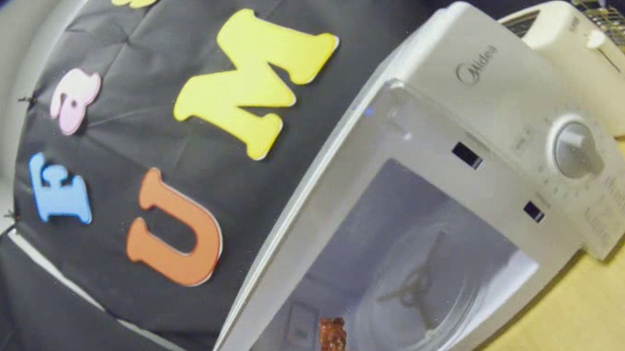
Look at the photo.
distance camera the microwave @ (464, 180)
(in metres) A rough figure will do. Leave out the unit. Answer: 0.16
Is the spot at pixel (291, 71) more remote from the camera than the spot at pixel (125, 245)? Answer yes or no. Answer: no
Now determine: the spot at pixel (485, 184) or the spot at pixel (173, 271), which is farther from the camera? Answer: spot at pixel (173, 271)
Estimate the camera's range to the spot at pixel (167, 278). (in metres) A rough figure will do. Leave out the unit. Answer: 0.74
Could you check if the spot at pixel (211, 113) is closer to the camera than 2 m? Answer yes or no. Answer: yes
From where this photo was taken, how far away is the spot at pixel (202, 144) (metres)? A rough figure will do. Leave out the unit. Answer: 0.69
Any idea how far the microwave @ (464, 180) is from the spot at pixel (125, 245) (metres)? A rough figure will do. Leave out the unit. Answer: 0.91
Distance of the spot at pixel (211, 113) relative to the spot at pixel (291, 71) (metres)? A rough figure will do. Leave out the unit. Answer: 0.22
